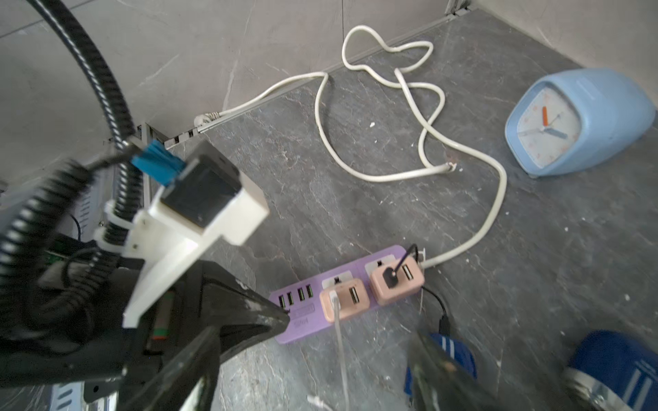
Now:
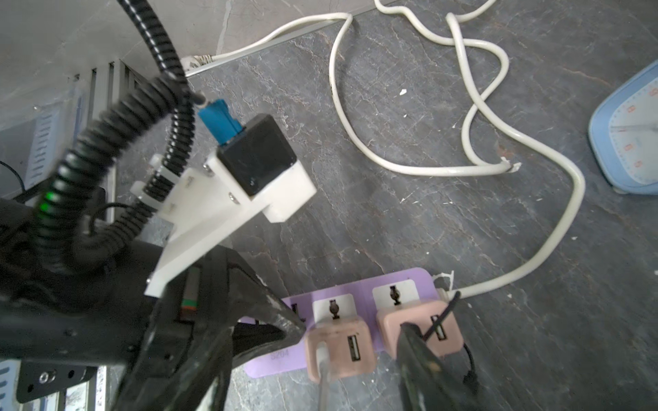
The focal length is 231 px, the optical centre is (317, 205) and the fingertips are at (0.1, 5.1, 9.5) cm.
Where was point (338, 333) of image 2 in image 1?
[342, 287]
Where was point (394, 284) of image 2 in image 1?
[380, 260]
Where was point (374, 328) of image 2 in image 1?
[368, 290]
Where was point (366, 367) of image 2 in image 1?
[364, 306]
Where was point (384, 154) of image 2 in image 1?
[363, 170]
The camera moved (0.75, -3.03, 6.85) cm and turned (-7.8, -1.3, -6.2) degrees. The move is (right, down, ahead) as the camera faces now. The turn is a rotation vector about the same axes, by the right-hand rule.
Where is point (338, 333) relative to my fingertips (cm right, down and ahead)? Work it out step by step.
Match in image 1: (342, 287)
Lens distortion: small
Without the rotation = (342, 287) rotated by (7.8, 1.3, 6.2) degrees = (339, 256)
Parallax in y = 256 - 333 = -77 px
Pixels from centre = 256 - 205 = 51 px
Depth = (focal length * move down - pixels from centre * move ahead) / parallax = (231 * (-3.03) - 51 * 6.85) / (-77) = (-699.93 - 349.35) / (-77) = -1049.28 / (-77) = 13.6 cm
Right of the camera: about 1.3 cm
Down from the camera: about 7.1 cm
From the fingertips = (right, down, depth) - fingertips = (1.3, 7.1, 13.6) - (0.1, 5.1, 9.5) = (1.2, 2.0, 4.1) cm
If I closed now, would that point be between the fingertips? no
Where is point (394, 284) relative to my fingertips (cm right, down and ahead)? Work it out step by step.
Match in image 1: (380, 260)
Lens distortion: small
Without the rotation = (380, 260) rotated by (7.8, 1.3, 6.2) degrees = (380, 234)
Parallax in y = 234 - 284 = -50 px
Pixels from centre = 234 - 205 = 29 px
Depth = (focal length * move down - pixels from centre * move ahead) / parallax = (231 * (-3.03) - 29 * 6.85) / (-50) = (-699.93 - 198.65) / (-50) = -898.58 / (-50) = 18.0 cm
Right of the camera: about 6.1 cm
Down from the camera: about 5.8 cm
From the fingertips = (right, down, depth) - fingertips = (6.1, 5.8, 18.0) - (0.1, 5.1, 9.5) = (6.0, 0.7, 8.5) cm
If I closed now, would that point be between the fingertips? no
